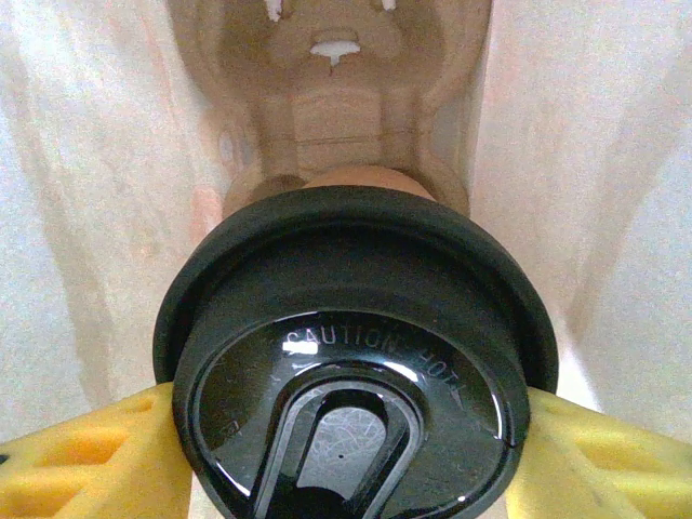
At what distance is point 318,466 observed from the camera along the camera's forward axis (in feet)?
0.272

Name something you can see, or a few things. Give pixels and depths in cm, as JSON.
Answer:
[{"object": "takeout coffee", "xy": [357, 357], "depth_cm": 7.5}]

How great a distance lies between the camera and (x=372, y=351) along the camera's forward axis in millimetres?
74

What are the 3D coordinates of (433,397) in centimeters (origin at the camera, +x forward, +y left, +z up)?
(7.7, -1.6, -2.5)

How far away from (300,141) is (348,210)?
93 mm

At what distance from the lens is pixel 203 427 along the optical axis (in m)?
0.081

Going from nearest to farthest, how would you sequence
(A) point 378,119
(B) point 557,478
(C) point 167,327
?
1. (B) point 557,478
2. (C) point 167,327
3. (A) point 378,119

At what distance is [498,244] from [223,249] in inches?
2.16

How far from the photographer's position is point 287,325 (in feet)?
0.240

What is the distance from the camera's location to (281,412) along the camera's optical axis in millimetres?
78

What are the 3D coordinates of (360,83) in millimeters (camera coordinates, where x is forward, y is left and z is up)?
(154, -6, 64)

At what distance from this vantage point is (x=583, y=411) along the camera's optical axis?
0.258ft

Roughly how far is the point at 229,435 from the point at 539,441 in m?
0.057

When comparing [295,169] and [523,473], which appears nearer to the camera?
[523,473]

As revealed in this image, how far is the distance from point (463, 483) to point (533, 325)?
3.5 centimetres

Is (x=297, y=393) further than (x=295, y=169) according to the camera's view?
No

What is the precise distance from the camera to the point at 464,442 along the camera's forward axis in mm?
80

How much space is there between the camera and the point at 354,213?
8.0 centimetres
